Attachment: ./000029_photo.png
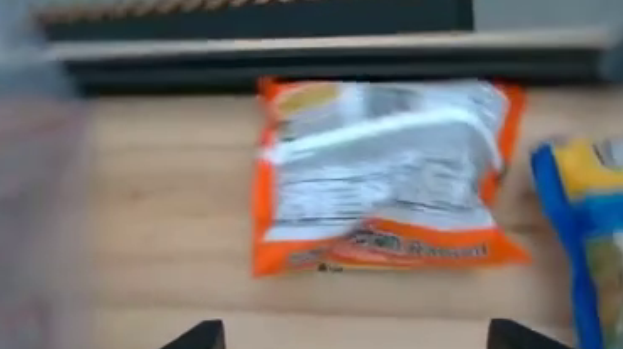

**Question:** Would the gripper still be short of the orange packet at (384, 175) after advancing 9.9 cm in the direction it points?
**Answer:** yes

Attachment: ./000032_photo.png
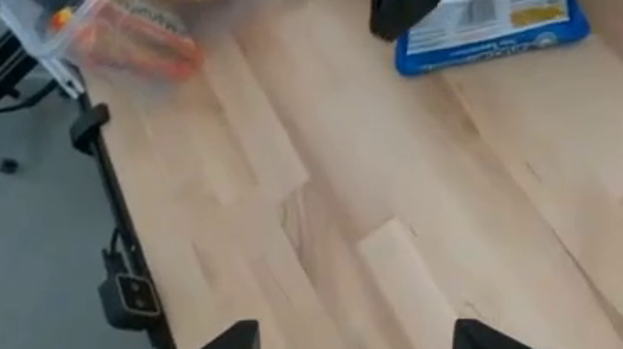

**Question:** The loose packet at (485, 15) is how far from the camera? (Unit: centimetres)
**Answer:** 43.5 cm

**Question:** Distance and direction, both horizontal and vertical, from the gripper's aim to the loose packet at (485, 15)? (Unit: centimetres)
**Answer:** 12.8 cm to the right and 7.5 cm up

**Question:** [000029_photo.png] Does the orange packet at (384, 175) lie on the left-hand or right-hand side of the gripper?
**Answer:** right

